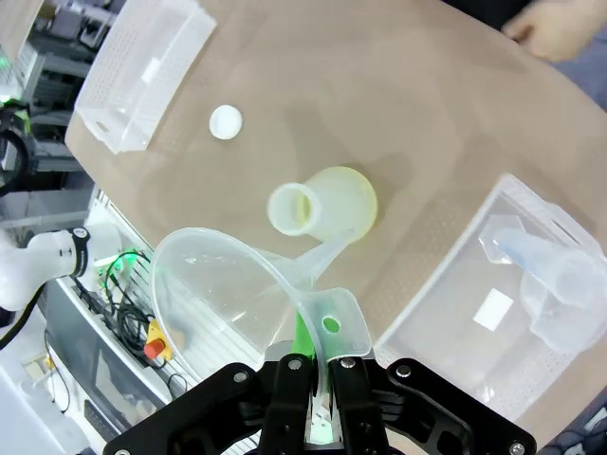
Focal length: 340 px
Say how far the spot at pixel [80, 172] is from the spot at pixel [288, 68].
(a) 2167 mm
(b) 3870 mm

a

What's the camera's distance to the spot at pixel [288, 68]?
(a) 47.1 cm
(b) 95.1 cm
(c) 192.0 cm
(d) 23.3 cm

a

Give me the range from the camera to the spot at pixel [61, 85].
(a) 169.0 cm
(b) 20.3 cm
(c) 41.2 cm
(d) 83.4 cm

a

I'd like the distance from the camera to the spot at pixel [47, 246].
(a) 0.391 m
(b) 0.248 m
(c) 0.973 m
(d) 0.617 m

d

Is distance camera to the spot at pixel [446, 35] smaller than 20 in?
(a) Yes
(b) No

a

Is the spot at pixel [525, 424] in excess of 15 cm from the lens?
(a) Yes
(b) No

a

